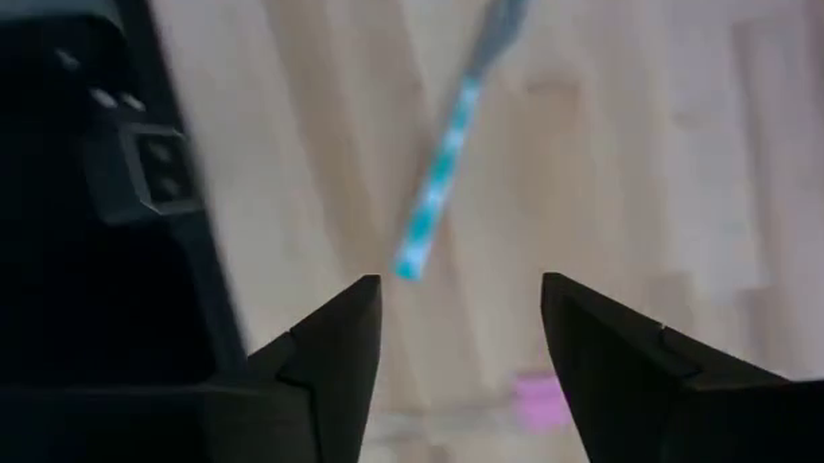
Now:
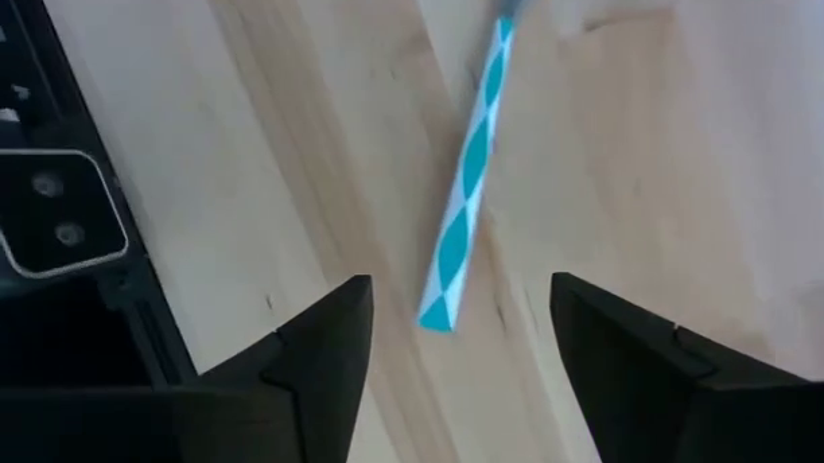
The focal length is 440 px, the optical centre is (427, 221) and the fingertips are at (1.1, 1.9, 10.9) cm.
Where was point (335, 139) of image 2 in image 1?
[349, 140]
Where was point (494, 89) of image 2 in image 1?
[462, 124]
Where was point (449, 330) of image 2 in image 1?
[413, 277]
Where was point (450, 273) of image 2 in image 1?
[417, 239]
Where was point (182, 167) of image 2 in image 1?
[237, 141]
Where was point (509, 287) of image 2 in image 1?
[456, 255]
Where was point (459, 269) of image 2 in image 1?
[425, 239]
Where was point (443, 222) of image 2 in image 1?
[416, 204]
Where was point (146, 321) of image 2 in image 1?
[198, 254]
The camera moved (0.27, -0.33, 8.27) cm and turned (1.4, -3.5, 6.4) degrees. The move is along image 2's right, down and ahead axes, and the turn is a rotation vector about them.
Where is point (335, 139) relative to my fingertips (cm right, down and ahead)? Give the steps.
Match in image 1: (349, 140)
Lens distortion: small
Corrected for the turn = (349, 140) rotated by (-1.4, 3.5, -6.4) degrees = (369, 159)
Disparity in x = 369 - 335 = 34 px
Pixels from centre = 369 - 427 = -58 px
Depth = (focal length · move right - pixels from centre · move ahead) / disparity = (440 · 0.27 - (-58) · 8.27) / 34 = (118.8 - (-479.66)) / 34 = 598.46 / 34 = 17.6 cm
Right of the camera = (x - centre x) · depth / focal length = (335 - 427) · 17.6 / 440 = -3.7 cm
Down from the camera = (y - centre y) · depth / focal length = (139 - 221) · 17.6 / 440 = -3.3 cm
Offset = (right, down, depth) - fingertips = (-3.7, -3.3, 17.6) - (1.1, 1.9, 10.9) = (-4.8, -5.2, 6.7) cm
Is that point where the fingertips would close? no
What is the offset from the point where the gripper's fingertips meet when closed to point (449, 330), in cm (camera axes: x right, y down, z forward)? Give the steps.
Match in image 1: (413, 277)
Lens distortion: small
Corrected for the turn = (413, 277) rotated by (-1.4, 3.5, -6.4) degrees = (447, 288)
Disparity in y = 288 - 330 = -42 px
Pixels from centre = 288 - 221 = 67 px
Depth = (focal length · move down - pixels from centre · move ahead) / disparity = (440 · (-0.33) - 67 · 8.27) / (-42) = (-145.2 - 554.09) / (-42) = -699.29 / (-42) = 16.6 cm
Right of the camera = (x - centre x) · depth / focal length = (449 - 427) · 16.6 / 440 = 0.8 cm
Down from the camera = (y - centre y) · depth / focal length = (330 - 221) · 16.6 / 440 = 4.1 cm
Offset = (right, down, depth) - fingertips = (0.8, 4.1, 16.6) - (1.1, 1.9, 10.9) = (-0.3, 2.2, 5.7) cm
Is that point where the fingertips would close? no
